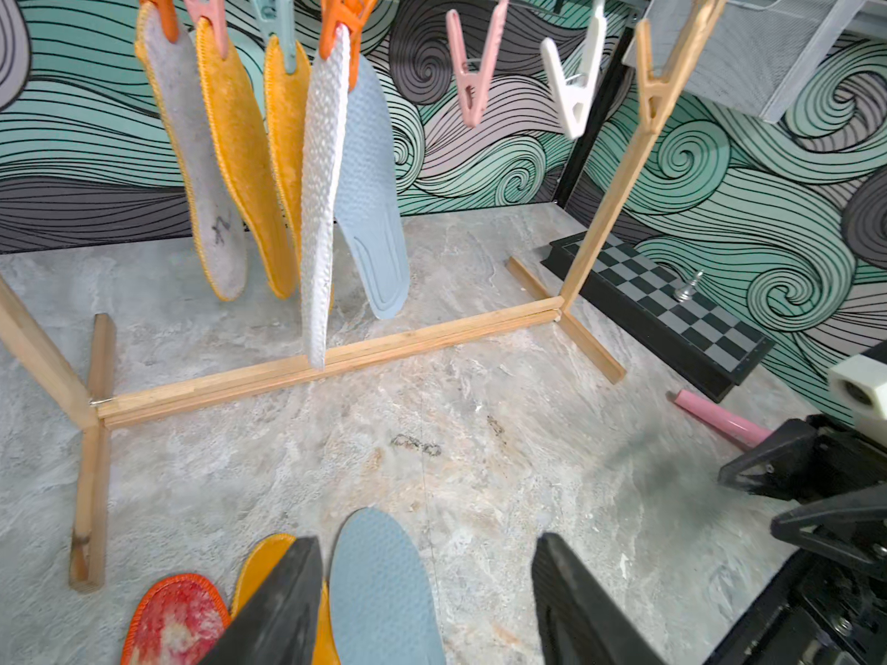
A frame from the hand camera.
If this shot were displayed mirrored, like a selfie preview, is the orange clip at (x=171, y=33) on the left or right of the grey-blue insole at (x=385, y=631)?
Right.
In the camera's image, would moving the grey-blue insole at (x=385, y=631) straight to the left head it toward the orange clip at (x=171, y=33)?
Yes.
